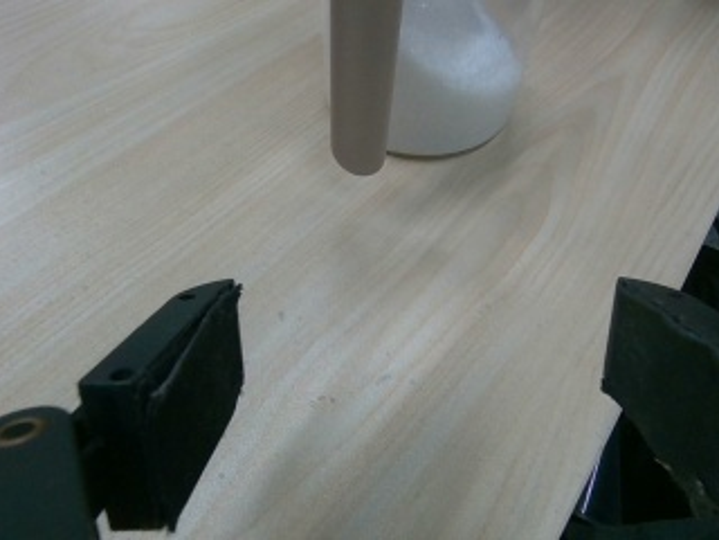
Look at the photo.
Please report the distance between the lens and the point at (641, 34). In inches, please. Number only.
9.6
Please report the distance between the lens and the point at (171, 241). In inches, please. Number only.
6.5
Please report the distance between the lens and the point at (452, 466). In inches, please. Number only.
4.9
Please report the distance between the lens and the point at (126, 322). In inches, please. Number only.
5.9
